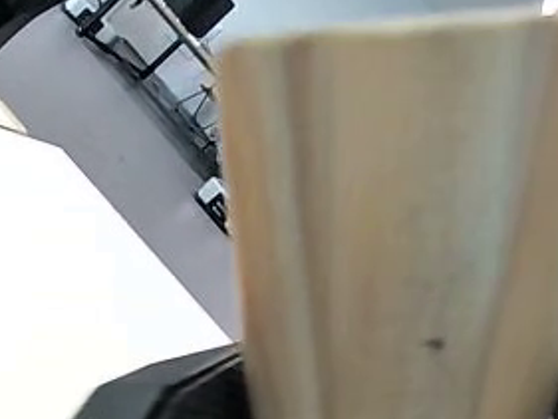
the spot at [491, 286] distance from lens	2.7 in
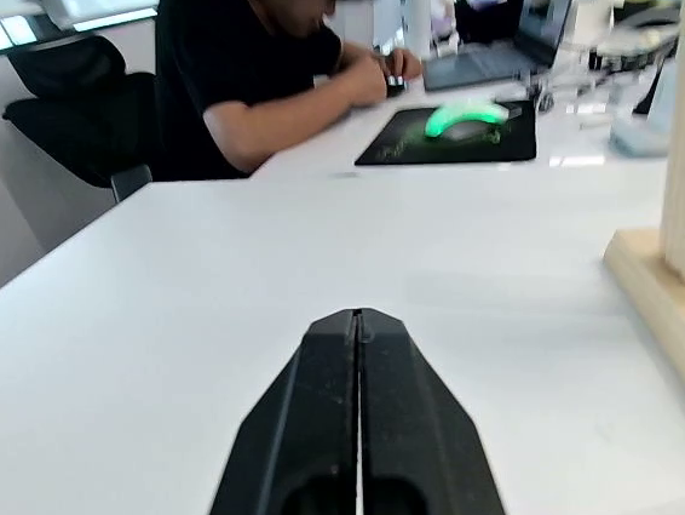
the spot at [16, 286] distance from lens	15.8 in
